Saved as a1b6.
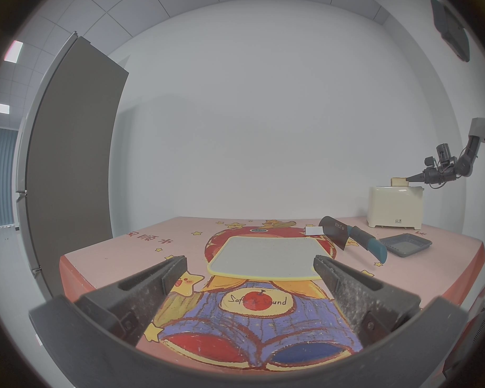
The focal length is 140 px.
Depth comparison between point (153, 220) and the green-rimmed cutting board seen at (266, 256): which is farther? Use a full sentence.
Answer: Of point (153, 220) and the green-rimmed cutting board seen at (266, 256), the one farther from the camera is point (153, 220).
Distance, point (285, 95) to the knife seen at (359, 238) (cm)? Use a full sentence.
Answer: In the real scene, point (285, 95) and the knife seen at (359, 238) are separated by 63.3cm, point to point.
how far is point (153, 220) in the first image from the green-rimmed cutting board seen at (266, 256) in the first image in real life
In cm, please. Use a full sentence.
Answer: The estimated distance from point (153, 220) in the first image to the green-rimmed cutting board seen at (266, 256) in the first image is 64.3cm.
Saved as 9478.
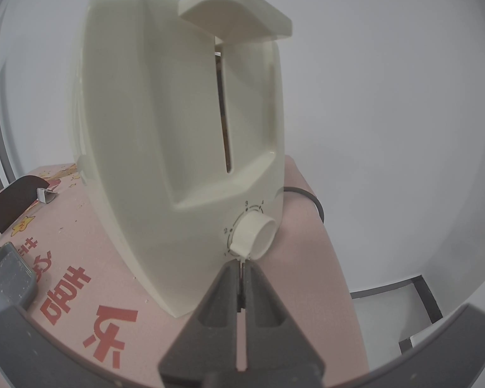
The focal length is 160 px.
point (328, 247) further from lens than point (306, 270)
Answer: yes
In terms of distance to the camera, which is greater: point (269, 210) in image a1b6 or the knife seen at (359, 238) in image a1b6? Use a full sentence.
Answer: Of point (269, 210) in image a1b6 and the knife seen at (359, 238) in image a1b6, the one with the larger depth is point (269, 210) in image a1b6.
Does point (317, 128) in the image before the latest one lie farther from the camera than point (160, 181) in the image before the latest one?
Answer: no
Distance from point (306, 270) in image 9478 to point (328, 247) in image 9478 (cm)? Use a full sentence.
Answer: A straight line from point (328, 247) in image 9478 to point (306, 270) in image 9478 would be 3.6cm long.
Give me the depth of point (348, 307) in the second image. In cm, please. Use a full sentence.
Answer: The distance from the camera to point (348, 307) in the second image is 8.8cm.
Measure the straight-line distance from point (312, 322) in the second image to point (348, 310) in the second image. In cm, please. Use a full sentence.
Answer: The 3D distance between point (312, 322) in the second image and point (348, 310) in the second image comes to 3.1cm.
